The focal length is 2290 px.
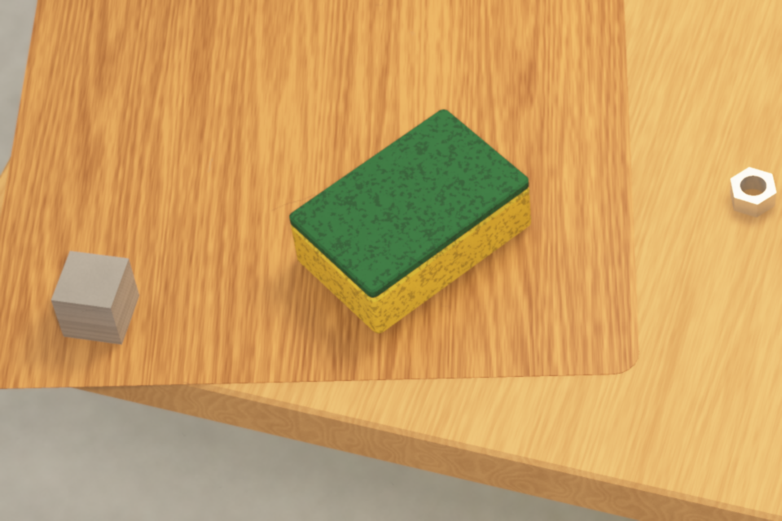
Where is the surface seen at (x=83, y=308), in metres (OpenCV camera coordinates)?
(-0.138, 0.022, 1.030)

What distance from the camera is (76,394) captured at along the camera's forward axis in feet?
6.15

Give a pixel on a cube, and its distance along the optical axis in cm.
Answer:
(95, 297), 102.9 cm

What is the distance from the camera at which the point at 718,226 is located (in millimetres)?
1059

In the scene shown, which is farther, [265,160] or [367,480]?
[367,480]

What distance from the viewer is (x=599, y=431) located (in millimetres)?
997

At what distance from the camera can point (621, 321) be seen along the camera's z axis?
1031mm

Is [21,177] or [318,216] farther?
[21,177]

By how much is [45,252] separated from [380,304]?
173 millimetres

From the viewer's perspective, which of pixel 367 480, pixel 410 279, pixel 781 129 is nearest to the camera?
pixel 410 279

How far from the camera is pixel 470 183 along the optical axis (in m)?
1.04

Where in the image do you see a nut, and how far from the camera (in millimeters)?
[756,183], 1067 millimeters

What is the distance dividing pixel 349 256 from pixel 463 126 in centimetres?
9.0

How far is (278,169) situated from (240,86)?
5.9cm

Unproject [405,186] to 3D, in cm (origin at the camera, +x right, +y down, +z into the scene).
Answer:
(0.7, -3.4, 104.6)

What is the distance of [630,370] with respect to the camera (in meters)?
1.01

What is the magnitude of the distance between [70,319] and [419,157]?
176 mm

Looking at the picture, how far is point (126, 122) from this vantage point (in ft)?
3.71

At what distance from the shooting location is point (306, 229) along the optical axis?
3.396 feet
